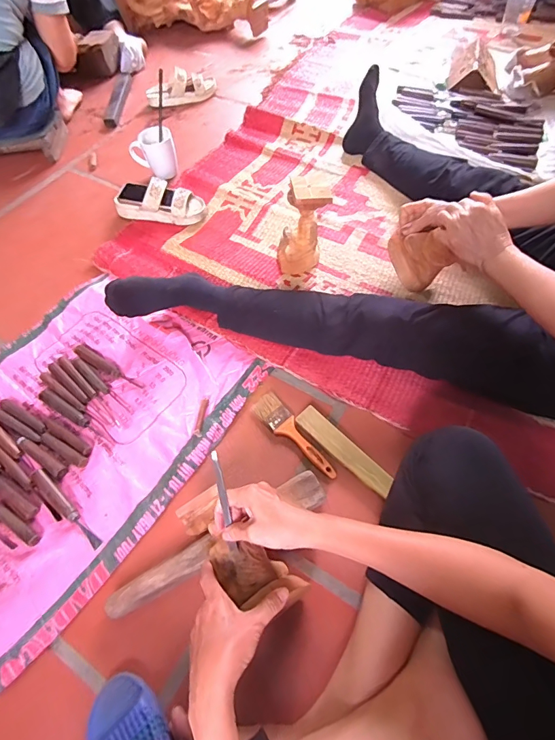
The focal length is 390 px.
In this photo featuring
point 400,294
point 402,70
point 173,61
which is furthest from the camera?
point 173,61

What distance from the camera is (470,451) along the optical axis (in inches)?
19.60

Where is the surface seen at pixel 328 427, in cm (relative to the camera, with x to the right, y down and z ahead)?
(8.5, 9.5, 65.2)

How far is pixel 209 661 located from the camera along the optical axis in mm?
385

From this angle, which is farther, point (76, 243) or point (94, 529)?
point (76, 243)

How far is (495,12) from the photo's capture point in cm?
140.4

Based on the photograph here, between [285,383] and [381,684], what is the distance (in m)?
0.443

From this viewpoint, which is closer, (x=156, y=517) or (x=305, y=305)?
(x=156, y=517)

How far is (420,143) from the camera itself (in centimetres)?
98.0

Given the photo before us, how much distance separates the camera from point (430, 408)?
67.4cm

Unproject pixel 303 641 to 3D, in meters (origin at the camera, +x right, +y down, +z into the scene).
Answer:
(0.033, 0.351, 0.510)

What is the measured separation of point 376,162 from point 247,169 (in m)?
0.345

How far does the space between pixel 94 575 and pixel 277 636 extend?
277 mm

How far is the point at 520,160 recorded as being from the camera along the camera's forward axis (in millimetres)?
966

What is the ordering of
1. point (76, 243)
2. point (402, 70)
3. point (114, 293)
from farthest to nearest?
point (402, 70) > point (76, 243) > point (114, 293)

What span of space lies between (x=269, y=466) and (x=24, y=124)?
3.666ft

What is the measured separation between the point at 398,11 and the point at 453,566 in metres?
1.951

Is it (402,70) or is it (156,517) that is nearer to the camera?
(156,517)

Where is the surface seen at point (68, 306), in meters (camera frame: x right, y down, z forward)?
(-0.447, -0.136, 0.844)

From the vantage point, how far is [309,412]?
668mm

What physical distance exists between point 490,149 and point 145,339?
3.194 ft

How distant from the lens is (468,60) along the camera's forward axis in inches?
45.85

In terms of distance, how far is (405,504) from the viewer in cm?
48.9
